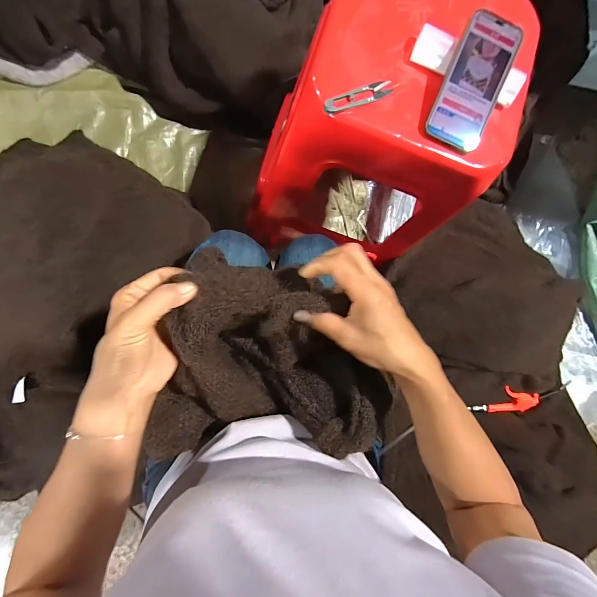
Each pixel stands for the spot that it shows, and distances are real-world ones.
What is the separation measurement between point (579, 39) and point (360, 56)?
3.211ft

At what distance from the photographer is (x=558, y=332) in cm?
72.9

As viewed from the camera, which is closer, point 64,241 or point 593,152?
point 64,241

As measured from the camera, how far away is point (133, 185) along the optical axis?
0.527 m

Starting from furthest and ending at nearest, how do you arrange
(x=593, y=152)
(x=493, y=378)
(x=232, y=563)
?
(x=593, y=152) > (x=493, y=378) > (x=232, y=563)

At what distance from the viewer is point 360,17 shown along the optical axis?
419 mm

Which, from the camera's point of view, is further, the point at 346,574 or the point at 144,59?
the point at 144,59

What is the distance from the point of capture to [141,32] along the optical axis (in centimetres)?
69.7

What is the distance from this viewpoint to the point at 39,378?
1.442 ft

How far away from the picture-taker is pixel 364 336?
292mm

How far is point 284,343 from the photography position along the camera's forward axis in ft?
1.157

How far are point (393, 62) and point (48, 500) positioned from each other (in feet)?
2.031

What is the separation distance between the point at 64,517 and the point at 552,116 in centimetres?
151.2

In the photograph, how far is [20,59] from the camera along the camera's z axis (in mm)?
772

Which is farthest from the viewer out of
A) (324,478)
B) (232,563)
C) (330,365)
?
(330,365)

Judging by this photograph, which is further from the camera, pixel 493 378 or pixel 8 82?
pixel 8 82

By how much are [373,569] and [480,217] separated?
36.94 inches

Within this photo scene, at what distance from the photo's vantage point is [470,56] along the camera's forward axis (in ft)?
1.325

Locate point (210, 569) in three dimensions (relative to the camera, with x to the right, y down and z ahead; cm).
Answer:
(-5.4, 16.6, 19.4)

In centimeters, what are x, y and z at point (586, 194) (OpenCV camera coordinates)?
(91.3, -33.0, 101.3)

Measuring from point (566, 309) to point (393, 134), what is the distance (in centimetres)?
61.0

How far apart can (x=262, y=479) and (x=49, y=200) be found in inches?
17.94

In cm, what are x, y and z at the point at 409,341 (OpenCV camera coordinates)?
(10.3, 4.0, 29.7)
